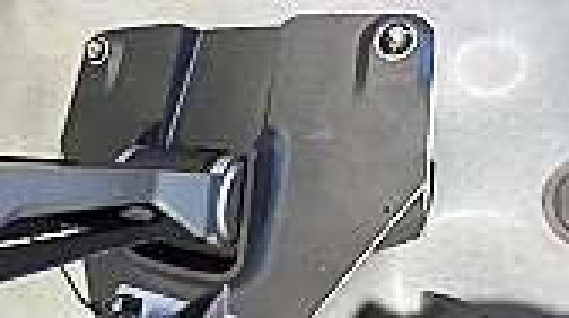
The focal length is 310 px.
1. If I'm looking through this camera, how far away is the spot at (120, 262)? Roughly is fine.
49 cm
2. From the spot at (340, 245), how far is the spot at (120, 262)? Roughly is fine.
35 cm
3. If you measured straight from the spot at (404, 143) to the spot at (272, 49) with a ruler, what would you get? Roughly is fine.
28 cm
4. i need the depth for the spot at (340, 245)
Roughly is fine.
39 cm
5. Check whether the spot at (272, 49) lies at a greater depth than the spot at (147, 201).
yes
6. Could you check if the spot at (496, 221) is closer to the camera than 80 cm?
yes
